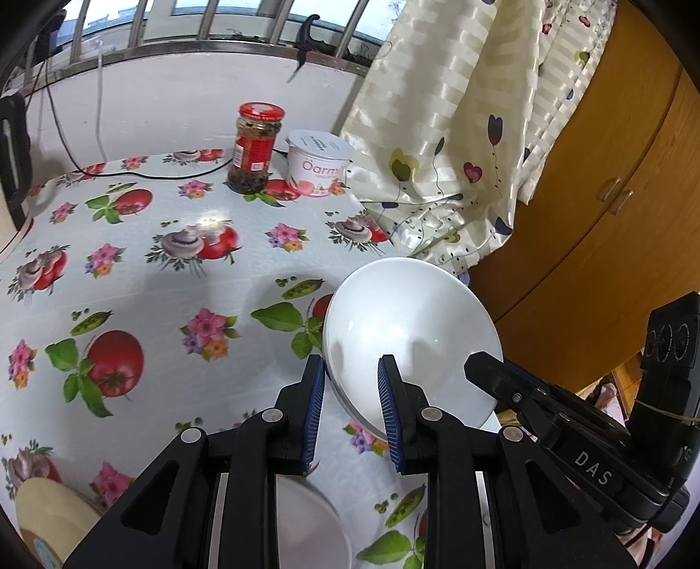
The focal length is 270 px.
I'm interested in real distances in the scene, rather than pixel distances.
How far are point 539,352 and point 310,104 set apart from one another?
1022 mm

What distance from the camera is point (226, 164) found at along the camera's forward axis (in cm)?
41.9

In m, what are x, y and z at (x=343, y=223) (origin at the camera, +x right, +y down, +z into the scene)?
(-0.011, -0.096, 0.415)

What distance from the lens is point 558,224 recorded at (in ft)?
2.176

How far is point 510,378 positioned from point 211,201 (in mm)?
404

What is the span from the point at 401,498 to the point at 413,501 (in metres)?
0.014

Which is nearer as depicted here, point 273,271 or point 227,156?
point 273,271

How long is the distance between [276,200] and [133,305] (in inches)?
10.29

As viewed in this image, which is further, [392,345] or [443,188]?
[443,188]

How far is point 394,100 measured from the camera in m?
0.444

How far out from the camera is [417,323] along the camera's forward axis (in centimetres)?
17.6

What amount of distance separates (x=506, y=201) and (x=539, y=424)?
1.574ft

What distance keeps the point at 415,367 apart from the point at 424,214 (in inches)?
17.62

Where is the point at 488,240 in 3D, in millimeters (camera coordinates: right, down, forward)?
(291, -95, 516)

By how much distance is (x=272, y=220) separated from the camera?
0.363 metres

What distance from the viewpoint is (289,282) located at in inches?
11.95

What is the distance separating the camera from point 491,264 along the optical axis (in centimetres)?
90.2

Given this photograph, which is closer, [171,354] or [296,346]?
[171,354]

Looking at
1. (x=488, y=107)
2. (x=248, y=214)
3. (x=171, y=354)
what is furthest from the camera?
(x=488, y=107)

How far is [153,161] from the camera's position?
14.19 inches

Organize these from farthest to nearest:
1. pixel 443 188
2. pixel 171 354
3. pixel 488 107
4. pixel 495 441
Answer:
pixel 443 188 > pixel 488 107 > pixel 171 354 > pixel 495 441

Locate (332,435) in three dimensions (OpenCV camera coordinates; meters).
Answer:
(-0.016, 0.132, 0.211)

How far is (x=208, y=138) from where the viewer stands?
0.442 meters
